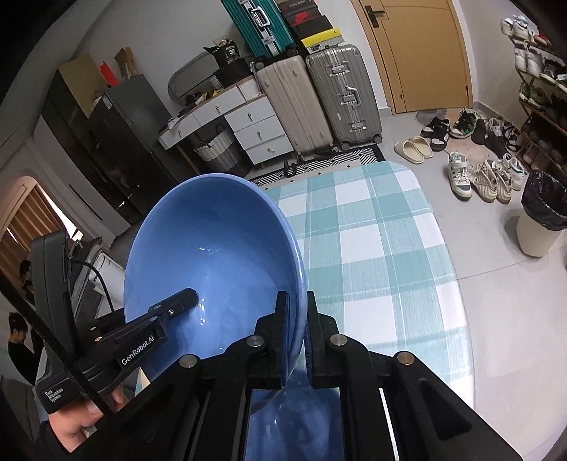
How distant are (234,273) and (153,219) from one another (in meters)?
0.09

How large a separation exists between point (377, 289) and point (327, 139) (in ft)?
4.36

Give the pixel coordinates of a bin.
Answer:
(542,216)

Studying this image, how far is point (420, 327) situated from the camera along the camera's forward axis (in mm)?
257

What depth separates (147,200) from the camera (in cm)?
194.1

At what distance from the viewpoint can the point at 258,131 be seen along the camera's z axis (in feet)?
4.49

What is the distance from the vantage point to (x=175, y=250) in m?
0.18

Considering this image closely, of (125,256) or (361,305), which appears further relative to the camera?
(125,256)

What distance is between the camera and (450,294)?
10.31 inches

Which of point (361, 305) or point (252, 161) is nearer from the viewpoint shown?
point (361, 305)

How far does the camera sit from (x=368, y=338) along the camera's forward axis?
0.925ft

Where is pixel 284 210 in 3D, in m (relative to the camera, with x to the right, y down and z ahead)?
(-0.021, -0.088, 0.531)

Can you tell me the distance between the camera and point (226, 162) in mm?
1590

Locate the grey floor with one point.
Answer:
[496, 319]

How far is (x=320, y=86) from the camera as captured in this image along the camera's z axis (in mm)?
1071

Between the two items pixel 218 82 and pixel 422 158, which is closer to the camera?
pixel 422 158

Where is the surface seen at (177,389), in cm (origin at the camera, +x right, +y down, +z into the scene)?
(-3.9, 4.8, 5.4)

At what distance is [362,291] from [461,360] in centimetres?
19.7

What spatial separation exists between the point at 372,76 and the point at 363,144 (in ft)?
2.25
